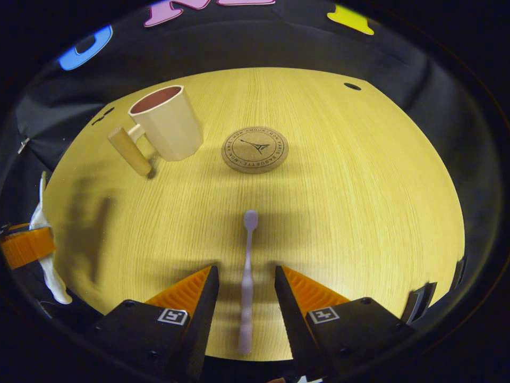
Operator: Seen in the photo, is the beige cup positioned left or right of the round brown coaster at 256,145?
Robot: Left.
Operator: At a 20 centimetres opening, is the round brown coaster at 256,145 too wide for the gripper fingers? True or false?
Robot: False.
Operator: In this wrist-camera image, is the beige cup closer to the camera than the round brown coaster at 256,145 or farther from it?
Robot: Closer.
